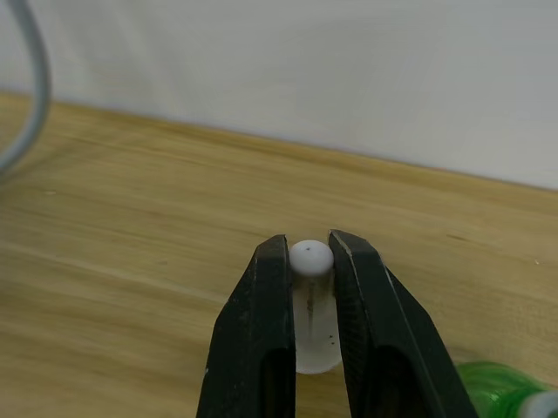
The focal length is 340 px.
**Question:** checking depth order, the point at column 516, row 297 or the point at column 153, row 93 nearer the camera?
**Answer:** the point at column 516, row 297

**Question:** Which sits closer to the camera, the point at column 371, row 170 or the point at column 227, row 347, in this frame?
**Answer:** the point at column 227, row 347

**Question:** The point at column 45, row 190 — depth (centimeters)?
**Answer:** around 16.0 cm

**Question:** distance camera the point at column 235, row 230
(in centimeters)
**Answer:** around 15.1 cm

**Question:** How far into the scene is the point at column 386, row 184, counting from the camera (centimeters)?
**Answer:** around 17.8 cm

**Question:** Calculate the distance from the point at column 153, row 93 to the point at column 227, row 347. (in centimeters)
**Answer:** around 17.4 cm

